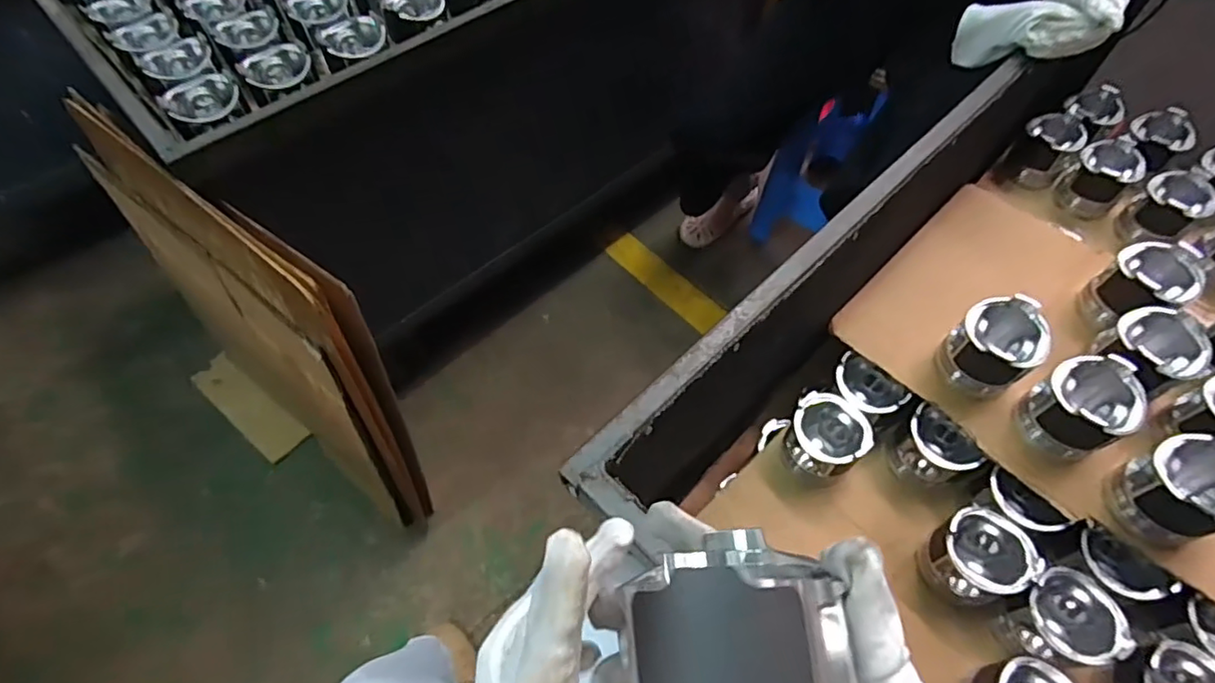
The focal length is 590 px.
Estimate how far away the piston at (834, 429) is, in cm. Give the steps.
Edges: (785, 434), (874, 434)
Actual size ~ 10.2 cm
Size in the image = 874 - 785 = 89 px
Distance = focal length * actual size / size in the image = 590 * 10.2 / 89 = 67.6 cm
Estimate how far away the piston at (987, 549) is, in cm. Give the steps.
Edges: (935, 529), (1023, 592)
Actual size ~ 11.2 cm
Size in the image = sqrt((1023 - 935)**2 + (592 - 529)**2) = 108 px
Distance = focal length * actual size / size in the image = 590 * 11.2 / 108 = 61.2 cm
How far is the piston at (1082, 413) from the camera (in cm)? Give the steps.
Edges: (1022, 435), (1139, 380)
Actual size ~ 13.3 cm
Size in the image = sqrt((1139 - 1022)**2 + (435 - 380)**2) = 129 px
Distance = focal length * actual size / size in the image = 590 * 13.3 / 129 = 60.8 cm
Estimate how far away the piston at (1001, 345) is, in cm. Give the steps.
Edges: (945, 377), (1042, 310)
Actual size ~ 12.8 cm
Size in the image = sqrt((1042 - 945)**2 + (377 - 310)**2) = 118 px
Distance = focal length * actual size / size in the image = 590 * 12.8 / 118 = 64.0 cm
